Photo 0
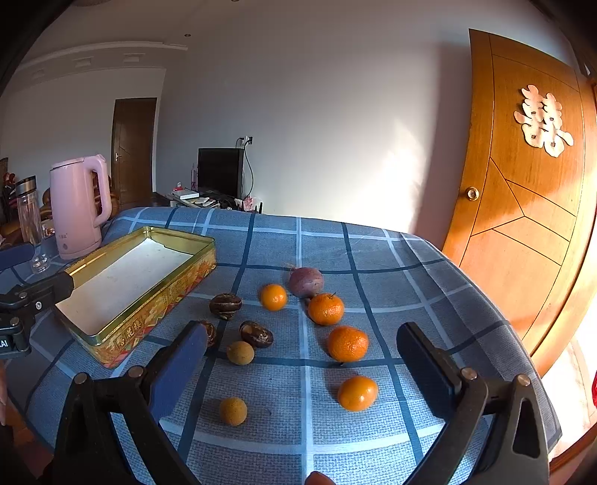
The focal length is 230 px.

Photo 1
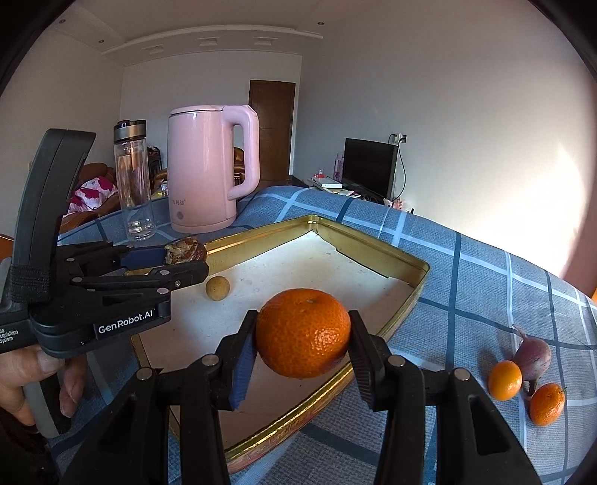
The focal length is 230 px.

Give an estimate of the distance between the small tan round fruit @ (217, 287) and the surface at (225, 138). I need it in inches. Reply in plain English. About 10.4 in.
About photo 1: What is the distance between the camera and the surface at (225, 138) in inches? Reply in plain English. About 13.3 in.
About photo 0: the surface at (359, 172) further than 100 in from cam No.
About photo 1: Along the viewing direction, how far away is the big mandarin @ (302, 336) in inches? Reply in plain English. It's roughly 3.6 in from the lens.
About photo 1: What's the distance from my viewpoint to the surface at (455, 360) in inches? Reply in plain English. It's roughly 6.9 in from the lens.
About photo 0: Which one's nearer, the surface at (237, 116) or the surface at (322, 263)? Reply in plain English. The nearer one is the surface at (322, 263).
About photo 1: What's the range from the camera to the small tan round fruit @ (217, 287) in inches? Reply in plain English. Its depth is about 8.7 in.
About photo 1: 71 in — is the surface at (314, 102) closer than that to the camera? No.
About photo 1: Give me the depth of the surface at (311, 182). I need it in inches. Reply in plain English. Maybe 99.4 in.
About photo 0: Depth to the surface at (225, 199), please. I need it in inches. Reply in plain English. It's roughly 75.4 in from the lens.
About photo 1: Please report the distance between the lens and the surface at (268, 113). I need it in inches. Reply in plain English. Estimated at 145.3 in.
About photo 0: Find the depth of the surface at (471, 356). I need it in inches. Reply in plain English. Its depth is about 8.7 in.
